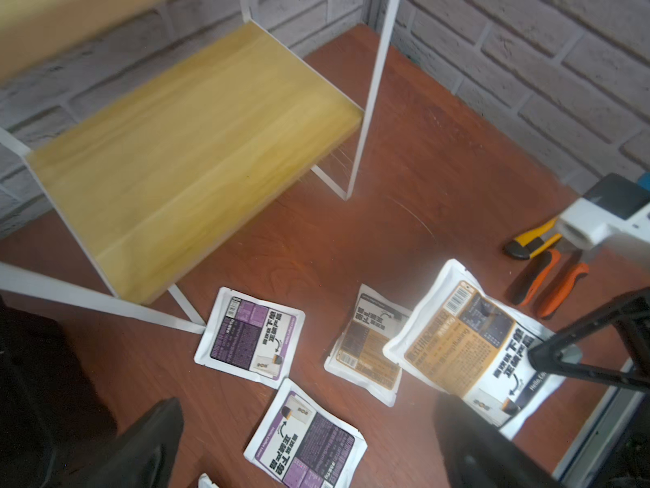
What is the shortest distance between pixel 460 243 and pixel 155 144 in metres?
0.428

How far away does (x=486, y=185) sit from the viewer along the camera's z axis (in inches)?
19.03

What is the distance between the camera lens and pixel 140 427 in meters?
0.068

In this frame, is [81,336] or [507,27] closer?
[81,336]

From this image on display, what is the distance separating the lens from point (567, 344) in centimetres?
22.2

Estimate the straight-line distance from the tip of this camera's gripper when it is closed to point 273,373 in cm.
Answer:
28.0

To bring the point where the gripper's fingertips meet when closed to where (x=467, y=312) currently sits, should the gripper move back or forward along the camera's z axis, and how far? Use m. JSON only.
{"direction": "forward", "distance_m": 0.146}

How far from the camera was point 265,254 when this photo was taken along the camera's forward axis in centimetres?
40.9

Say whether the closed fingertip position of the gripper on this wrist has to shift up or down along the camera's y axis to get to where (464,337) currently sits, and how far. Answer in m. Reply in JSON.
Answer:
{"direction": "down", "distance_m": 0.022}

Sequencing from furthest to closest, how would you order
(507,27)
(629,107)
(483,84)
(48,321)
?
(483,84) → (507,27) → (629,107) → (48,321)

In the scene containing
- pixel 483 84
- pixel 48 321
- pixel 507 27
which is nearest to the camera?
pixel 48 321

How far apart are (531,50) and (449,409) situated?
1.867ft

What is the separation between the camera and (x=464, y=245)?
43.9 cm

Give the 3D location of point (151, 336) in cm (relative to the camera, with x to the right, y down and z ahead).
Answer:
(-23.5, 11.7, 35.5)

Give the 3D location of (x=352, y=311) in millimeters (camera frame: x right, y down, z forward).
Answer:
(37, 90, 389)

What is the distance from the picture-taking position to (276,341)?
14.12 inches

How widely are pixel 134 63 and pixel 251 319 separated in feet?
1.219

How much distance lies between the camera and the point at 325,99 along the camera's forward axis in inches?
11.92

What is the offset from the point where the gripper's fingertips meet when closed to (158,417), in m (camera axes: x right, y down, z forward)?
(-0.041, -0.008, -0.022)

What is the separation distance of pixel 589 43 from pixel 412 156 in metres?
0.255

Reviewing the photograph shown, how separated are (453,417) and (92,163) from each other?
1.118 ft

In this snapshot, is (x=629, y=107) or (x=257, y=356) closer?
(x=257, y=356)

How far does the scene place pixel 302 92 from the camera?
304 mm

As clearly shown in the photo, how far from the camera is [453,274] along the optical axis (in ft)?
0.813

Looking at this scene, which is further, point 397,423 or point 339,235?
point 339,235

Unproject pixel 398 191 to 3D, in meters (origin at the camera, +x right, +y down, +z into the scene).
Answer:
(0.122, -0.081, 0.466)

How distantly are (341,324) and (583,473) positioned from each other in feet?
1.086
